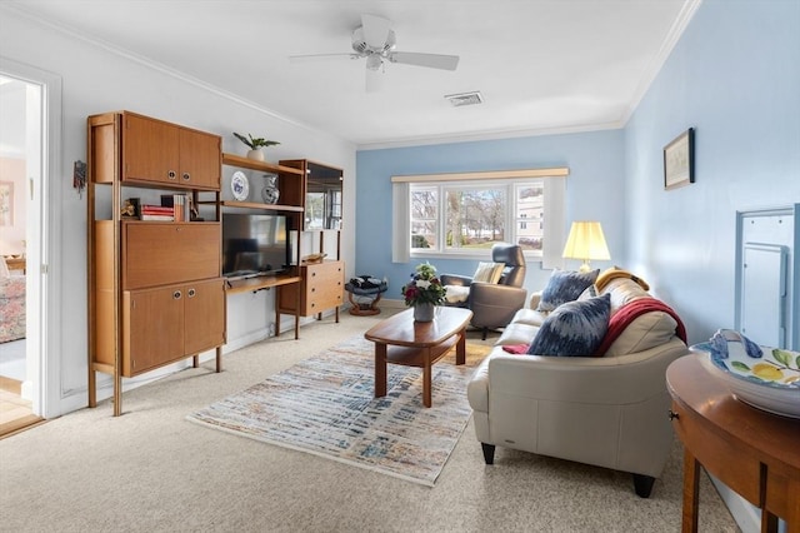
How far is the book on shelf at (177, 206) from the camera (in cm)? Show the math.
Edge pixels: (160, 204), (192, 204)
Actual size ~ 23.4 cm
Size in the image = 192 - 160 = 32 px
Focal length ~ 430 px
Depth = focal length * actual size / size in the image = 430 * 23.4 / 32 = 314.4 cm
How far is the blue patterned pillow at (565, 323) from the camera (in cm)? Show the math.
Edge pixels: (526, 352), (609, 295)
Actual size ~ 48.0 cm
Size in the image = sqrt((609 - 526)**2 + (352 - 295)**2) = 101 px
Depth = focal length * actual size / size in the image = 430 * 48.0 / 101 = 204.4 cm
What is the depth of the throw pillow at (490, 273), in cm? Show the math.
Edge pixels: (474, 273), (502, 273)
Actual size ~ 32.1 cm
Size in the image = 502 - 474 = 28 px
Depth = focal length * actual size / size in the image = 430 * 32.1 / 28 = 493.0 cm
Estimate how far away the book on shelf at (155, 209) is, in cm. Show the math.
Edge pixels: (140, 209), (173, 211)
Actual size ~ 22.8 cm
Size in the image = sqrt((173 - 140)**2 + (211 - 209)**2) = 33 px
Depth = focal length * actual size / size in the image = 430 * 22.8 / 33 = 297.1 cm
